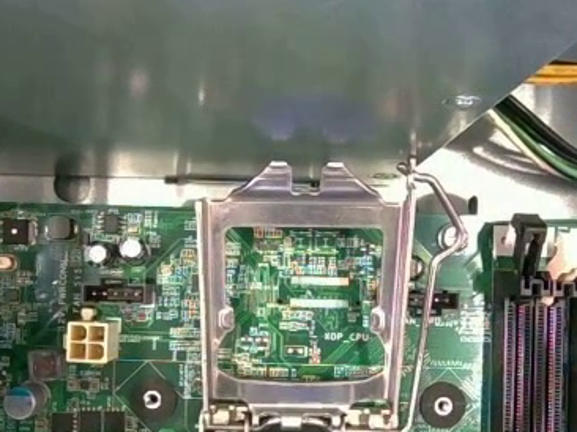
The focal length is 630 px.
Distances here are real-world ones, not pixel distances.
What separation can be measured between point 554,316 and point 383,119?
84 millimetres

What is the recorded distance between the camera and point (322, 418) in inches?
6.00

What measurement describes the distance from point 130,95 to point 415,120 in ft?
0.16

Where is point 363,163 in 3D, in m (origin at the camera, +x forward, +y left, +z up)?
(0.144, -0.017, 0.012)

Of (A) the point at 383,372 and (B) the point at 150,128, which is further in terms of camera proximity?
(A) the point at 383,372

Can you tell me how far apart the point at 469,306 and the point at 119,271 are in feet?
0.30

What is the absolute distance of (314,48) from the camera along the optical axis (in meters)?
0.08

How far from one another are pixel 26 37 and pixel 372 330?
108 mm

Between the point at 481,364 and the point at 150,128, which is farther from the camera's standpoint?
the point at 481,364

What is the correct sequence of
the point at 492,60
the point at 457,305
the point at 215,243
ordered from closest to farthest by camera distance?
the point at 492,60 → the point at 215,243 → the point at 457,305

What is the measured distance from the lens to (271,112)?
10.8 centimetres

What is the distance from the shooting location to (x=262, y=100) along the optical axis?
10.1 cm

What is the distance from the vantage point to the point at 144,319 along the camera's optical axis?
0.519 feet

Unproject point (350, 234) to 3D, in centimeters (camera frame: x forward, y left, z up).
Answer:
(16.3, -1.6, -0.5)

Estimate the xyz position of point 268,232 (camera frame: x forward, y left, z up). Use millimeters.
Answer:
(162, 5, -5)

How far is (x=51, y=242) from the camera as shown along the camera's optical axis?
0.16 meters

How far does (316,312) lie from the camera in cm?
16.1

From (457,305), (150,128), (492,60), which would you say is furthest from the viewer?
(457,305)

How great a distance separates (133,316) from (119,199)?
0.03 metres

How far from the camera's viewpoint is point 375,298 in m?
0.16

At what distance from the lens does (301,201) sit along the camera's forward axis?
13.9 centimetres

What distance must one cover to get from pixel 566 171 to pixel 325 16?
0.378 feet

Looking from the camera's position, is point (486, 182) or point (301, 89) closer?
point (301, 89)
